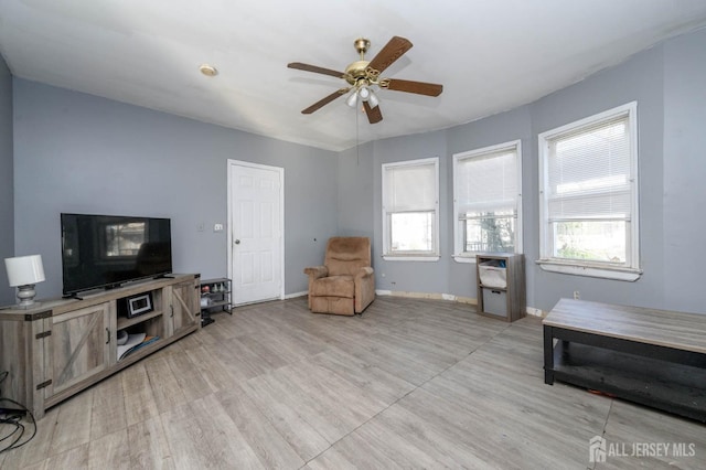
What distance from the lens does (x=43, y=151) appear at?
8.34 ft

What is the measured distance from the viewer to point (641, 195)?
7.81ft

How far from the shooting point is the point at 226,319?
3.39 metres

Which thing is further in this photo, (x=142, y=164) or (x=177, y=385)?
(x=142, y=164)

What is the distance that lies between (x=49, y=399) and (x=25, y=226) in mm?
1800

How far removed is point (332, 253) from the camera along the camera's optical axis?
164 inches

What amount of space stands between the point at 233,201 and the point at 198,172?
0.58 meters

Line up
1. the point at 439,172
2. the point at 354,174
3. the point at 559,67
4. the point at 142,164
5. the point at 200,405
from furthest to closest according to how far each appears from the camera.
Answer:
the point at 354,174, the point at 439,172, the point at 142,164, the point at 559,67, the point at 200,405

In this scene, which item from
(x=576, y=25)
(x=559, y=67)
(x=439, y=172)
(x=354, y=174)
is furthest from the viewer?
(x=354, y=174)

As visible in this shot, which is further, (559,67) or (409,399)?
(559,67)

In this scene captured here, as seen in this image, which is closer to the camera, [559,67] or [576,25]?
[576,25]

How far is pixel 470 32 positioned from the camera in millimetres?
2037

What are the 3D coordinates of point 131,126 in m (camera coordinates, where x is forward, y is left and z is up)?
(3.04, 2.59, 1.27)

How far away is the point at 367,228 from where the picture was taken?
466 centimetres

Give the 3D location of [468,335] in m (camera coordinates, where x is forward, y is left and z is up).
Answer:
(2.74, -1.22, -1.06)

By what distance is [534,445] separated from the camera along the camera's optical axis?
4.42ft

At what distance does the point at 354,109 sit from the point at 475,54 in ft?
4.91

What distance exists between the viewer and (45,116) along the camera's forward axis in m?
2.56

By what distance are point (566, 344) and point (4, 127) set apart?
5.18m

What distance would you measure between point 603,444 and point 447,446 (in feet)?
2.66

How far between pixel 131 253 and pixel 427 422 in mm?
2916

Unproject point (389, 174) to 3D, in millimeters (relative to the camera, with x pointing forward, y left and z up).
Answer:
(4488, -639, 1039)

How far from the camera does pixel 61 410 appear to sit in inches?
66.2
